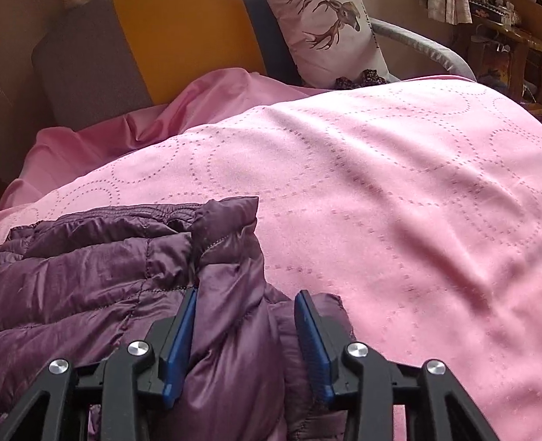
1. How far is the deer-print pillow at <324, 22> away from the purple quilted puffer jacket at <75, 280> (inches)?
Approximately 33.0 in.
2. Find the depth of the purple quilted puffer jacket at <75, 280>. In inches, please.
Approximately 5.7 in.
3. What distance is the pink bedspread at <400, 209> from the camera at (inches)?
Approximately 8.0 in.
